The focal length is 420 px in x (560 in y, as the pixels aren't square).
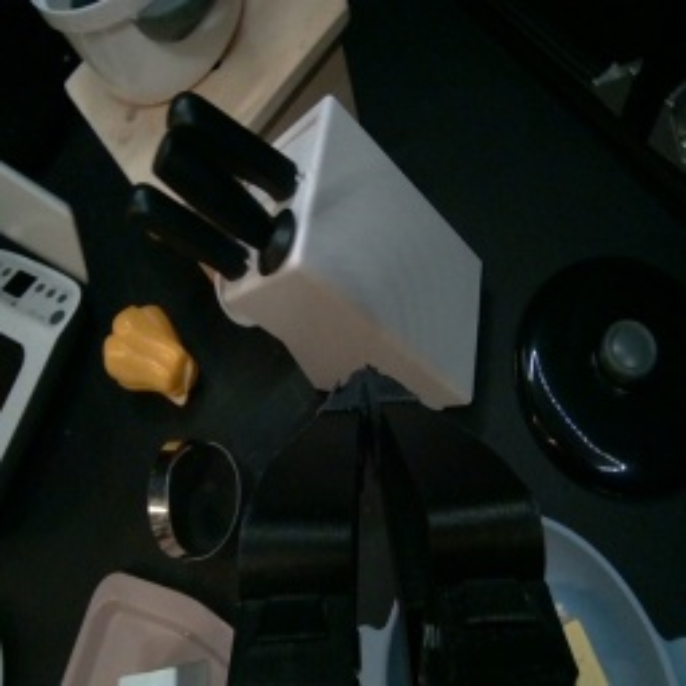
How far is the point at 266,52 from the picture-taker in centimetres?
24.5

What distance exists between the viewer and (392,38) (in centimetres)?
37.0

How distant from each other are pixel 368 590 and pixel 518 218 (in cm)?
20.6

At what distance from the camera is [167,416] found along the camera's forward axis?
1.023 feet

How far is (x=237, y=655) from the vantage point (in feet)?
0.22

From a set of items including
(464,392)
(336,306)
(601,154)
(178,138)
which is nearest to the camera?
(178,138)

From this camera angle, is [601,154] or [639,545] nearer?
[639,545]

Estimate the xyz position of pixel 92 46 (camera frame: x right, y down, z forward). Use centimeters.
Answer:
(-13.4, -11.7, 22.1)

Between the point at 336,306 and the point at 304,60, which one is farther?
the point at 304,60

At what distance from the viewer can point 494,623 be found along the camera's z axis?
0.07 metres

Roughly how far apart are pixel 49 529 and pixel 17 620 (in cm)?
4.6

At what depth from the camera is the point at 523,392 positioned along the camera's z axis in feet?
0.81

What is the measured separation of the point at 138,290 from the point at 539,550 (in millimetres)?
360

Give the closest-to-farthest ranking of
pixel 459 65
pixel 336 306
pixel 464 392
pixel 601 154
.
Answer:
1. pixel 336 306
2. pixel 464 392
3. pixel 601 154
4. pixel 459 65

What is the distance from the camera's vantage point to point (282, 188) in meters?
0.18

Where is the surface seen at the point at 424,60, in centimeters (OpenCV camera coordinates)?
(6.7, -17.8, 35.3)

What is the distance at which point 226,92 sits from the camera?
243mm

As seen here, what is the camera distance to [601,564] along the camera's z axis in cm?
17.9

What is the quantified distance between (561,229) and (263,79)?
0.20 metres

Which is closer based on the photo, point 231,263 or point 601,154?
point 231,263

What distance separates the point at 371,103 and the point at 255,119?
0.15m

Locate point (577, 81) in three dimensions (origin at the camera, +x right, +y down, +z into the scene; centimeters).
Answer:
(16.1, -13.4, 28.8)
